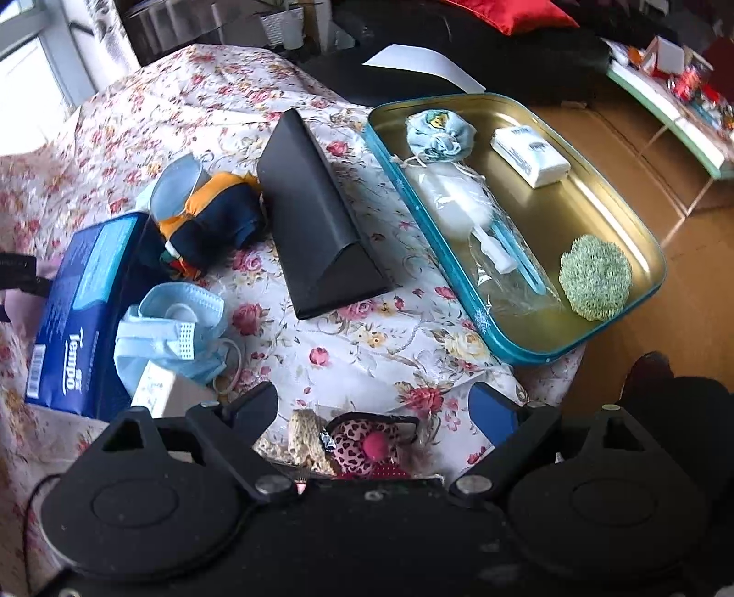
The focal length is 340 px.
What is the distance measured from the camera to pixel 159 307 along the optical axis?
18.0 cm

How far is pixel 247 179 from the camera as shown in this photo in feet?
0.755

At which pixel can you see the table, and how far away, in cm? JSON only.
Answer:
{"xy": [367, 330], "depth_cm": 21.1}

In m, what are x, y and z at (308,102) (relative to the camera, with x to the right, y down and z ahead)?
(-0.078, -0.243, 0.357)

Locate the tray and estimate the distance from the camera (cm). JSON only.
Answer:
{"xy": [642, 238], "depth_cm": 24.0}

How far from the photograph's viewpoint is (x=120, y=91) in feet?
1.282

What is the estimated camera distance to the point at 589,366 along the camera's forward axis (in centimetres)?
56.6

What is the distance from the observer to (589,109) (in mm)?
1018

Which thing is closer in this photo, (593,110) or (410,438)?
(410,438)

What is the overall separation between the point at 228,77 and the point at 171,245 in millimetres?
369

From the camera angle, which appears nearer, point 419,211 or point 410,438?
point 410,438

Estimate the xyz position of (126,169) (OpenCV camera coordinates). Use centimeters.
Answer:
(-30.5, -16.6, 31.8)

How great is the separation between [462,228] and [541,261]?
0.075 m

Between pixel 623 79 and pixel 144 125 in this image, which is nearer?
pixel 144 125

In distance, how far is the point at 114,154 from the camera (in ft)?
1.123

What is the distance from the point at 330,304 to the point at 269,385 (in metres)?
0.094

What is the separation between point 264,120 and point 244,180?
151mm

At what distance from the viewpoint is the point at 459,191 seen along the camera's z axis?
0.837 feet

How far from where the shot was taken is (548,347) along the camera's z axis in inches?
8.46
